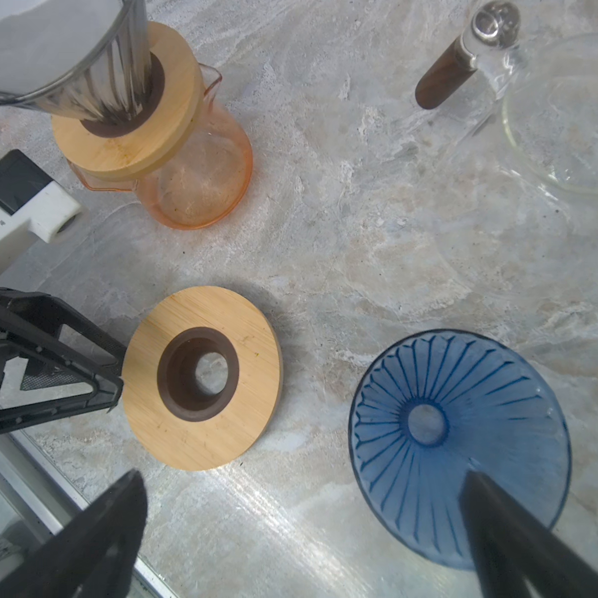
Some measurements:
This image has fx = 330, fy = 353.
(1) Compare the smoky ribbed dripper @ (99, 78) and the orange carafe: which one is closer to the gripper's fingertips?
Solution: the smoky ribbed dripper
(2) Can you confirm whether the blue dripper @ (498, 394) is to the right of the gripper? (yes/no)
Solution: yes
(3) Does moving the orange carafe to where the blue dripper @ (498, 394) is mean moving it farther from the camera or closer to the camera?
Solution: closer
